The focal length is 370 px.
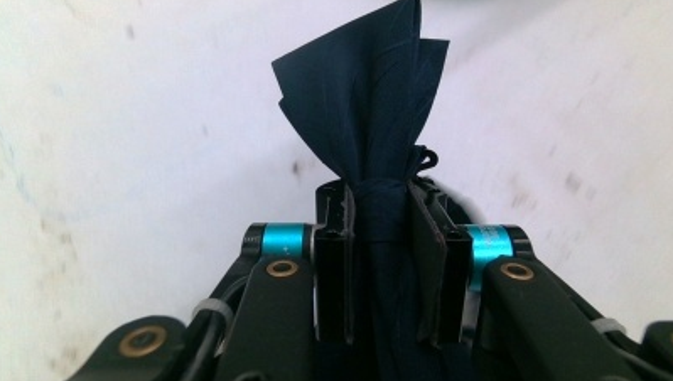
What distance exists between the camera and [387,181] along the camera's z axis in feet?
0.285

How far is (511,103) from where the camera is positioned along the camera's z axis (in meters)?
0.216

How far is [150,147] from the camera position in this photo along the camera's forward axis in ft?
0.655

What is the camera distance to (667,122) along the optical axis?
0.211 meters

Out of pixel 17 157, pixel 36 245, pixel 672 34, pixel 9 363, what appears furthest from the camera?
pixel 672 34

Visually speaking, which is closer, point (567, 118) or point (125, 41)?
point (567, 118)

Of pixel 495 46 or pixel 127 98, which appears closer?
pixel 127 98

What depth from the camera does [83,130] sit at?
0.205 m

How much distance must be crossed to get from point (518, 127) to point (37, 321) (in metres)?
0.255

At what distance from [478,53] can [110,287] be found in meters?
0.245

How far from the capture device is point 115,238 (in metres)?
0.175

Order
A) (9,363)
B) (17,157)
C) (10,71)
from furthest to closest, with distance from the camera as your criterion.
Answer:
(10,71), (17,157), (9,363)

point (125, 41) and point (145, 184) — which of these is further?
point (125, 41)

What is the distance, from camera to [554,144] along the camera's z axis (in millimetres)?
203

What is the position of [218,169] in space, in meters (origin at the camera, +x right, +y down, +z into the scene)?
(-0.062, -0.011, 0.193)

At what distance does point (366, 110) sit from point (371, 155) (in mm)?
11

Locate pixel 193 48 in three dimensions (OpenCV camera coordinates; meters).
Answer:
(-0.092, -0.091, 0.236)

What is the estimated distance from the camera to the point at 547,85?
223 millimetres

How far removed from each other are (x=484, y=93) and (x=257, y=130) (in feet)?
0.449

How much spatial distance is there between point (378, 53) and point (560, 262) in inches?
5.67

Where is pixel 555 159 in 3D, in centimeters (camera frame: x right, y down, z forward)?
(12.0, -1.7, 19.8)

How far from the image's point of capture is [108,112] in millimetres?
211

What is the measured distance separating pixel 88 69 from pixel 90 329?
0.158 metres
